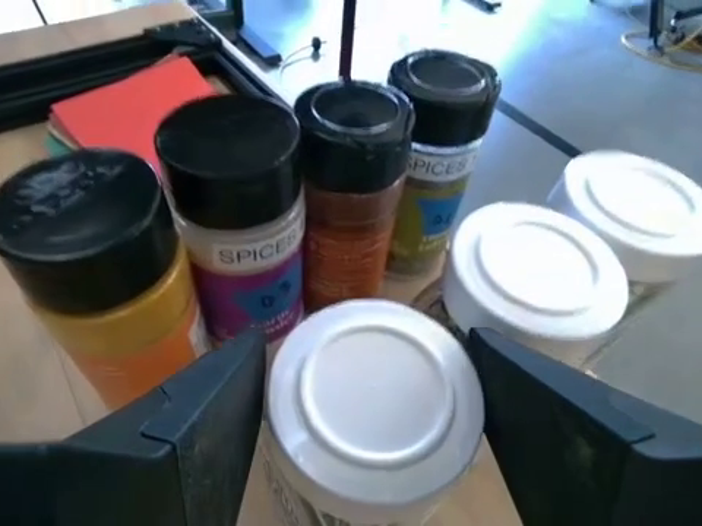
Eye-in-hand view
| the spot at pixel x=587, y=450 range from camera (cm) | 7 |
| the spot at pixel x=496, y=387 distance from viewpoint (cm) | 9 |
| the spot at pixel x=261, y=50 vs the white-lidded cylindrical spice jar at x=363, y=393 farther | spot at pixel x=261, y=50 |
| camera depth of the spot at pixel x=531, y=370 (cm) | 8 |
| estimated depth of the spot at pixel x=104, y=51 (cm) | 43 |
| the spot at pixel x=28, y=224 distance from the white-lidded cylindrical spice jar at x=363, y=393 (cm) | 9 |
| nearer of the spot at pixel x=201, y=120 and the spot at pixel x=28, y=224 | spot at pixel x=28, y=224 |
